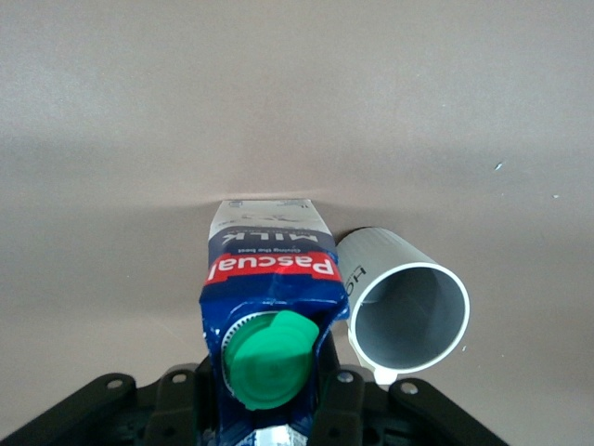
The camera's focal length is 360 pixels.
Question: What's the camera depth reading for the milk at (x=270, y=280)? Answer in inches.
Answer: 5.3 inches.

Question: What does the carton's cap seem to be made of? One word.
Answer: Plastic

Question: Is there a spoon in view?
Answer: No, there is no spoon in view.

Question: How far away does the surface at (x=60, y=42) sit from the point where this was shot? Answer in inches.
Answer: 9.9 inches.

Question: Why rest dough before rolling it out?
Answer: Resting relaxes the gluten, so the dough stretches without springing back.

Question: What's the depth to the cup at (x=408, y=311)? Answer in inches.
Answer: 11.4 inches.

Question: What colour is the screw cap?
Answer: Bright green

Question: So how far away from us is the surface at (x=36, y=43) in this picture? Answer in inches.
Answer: 9.8 inches.

